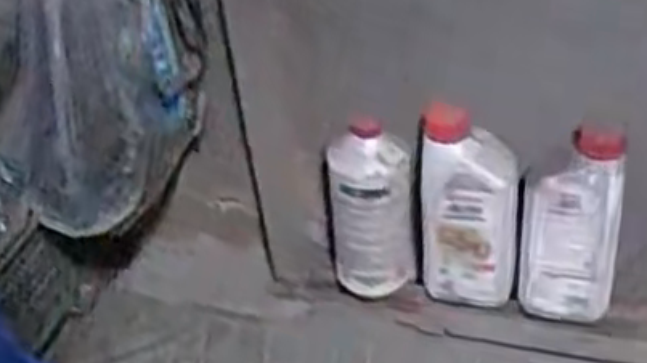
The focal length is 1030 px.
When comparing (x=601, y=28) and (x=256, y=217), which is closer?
(x=601, y=28)

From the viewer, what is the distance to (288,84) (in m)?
1.09

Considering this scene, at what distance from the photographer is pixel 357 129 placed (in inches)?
41.19

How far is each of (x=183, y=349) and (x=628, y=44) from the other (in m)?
0.61

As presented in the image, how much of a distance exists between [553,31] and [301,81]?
0.30 meters

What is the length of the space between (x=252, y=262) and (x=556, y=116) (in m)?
0.42

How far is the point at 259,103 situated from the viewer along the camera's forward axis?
3.615 feet

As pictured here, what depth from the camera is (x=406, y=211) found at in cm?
106.4

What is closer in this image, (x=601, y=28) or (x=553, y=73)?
(x=601, y=28)

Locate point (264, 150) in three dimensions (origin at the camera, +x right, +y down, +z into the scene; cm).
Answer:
(-6.6, -3.5, 115.0)

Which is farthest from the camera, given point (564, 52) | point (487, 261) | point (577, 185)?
point (564, 52)

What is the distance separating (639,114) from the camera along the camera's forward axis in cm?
118.2

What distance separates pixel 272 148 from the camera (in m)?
1.14

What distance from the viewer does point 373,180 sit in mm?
1028

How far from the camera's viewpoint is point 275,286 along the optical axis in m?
1.28

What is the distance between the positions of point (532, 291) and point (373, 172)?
8.91 inches

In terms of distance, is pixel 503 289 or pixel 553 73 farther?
pixel 553 73

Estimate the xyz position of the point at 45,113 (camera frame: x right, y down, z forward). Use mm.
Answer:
(-264, -65, 995)

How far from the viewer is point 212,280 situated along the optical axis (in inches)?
52.96

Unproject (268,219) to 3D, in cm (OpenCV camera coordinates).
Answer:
(-6.5, 4.5, 122.7)

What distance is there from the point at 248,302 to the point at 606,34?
1.800 ft

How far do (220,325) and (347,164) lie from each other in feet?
0.94

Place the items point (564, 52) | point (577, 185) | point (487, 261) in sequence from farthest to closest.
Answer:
point (564, 52) > point (487, 261) > point (577, 185)
